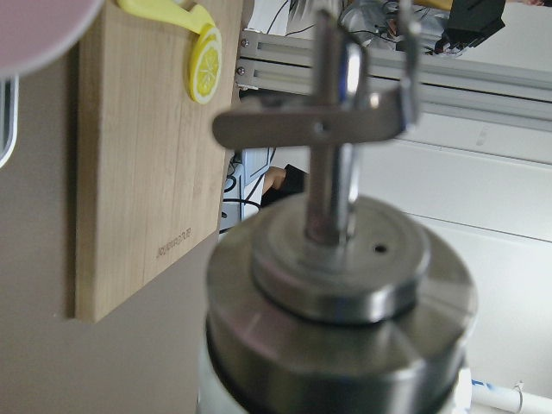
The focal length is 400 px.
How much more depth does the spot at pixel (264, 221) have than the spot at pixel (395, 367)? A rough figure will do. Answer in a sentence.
Relative to the spot at pixel (395, 367), the spot at pixel (264, 221) is further back by 4 cm.
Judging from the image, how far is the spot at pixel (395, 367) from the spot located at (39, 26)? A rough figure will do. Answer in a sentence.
The 3D distance between the spot at pixel (395, 367) and the spot located at (39, 26) comes to 11 cm.
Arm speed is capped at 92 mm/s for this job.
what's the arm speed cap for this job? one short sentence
The arm speed is capped at 92 mm/s.
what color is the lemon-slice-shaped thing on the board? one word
Yellow
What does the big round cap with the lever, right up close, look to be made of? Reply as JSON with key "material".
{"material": "metal"}
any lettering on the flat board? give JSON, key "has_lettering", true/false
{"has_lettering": true}
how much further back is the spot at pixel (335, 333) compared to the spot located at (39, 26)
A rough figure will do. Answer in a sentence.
Relative to the camera, the spot at pixel (335, 333) is deeper than the spot located at (39, 26) by 5 cm.
